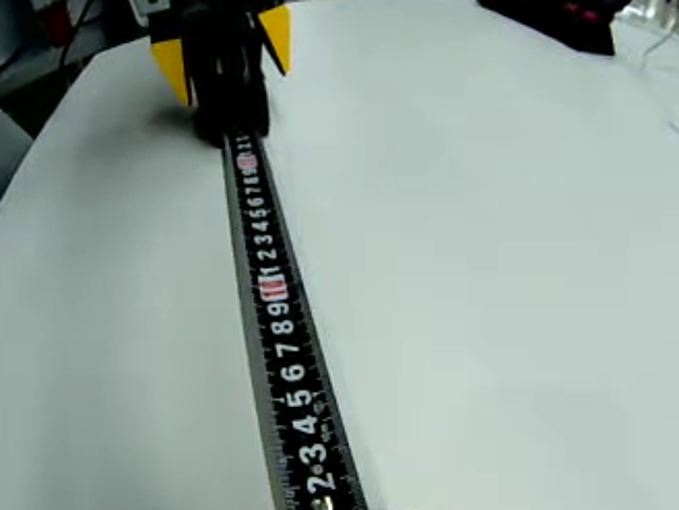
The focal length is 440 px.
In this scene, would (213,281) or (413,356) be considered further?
(213,281)

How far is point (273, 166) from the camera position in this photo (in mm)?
251

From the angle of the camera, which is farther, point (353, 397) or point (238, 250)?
point (238, 250)

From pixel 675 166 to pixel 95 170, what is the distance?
426mm

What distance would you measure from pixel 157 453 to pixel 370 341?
0.299ft

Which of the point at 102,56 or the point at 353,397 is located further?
the point at 102,56

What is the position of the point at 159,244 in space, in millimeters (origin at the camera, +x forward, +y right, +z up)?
(212, -92, 7)

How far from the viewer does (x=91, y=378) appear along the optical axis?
0.518 feet

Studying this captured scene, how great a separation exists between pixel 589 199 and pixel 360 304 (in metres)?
0.154

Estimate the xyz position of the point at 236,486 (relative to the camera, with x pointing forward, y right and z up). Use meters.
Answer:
(0.128, -0.035, -0.076)

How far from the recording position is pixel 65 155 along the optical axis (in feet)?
0.974

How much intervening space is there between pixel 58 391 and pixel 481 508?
174 millimetres

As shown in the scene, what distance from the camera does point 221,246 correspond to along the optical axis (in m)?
0.207

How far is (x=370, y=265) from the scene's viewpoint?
0.635 feet

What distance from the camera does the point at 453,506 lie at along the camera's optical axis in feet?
0.395

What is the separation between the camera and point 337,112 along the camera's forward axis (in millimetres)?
291

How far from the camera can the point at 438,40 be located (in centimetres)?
39.9

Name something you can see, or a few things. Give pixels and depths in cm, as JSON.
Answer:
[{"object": "blade", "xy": [281, 347], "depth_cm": 15.8}, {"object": "case", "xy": [213, 58], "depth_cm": 24.9}]
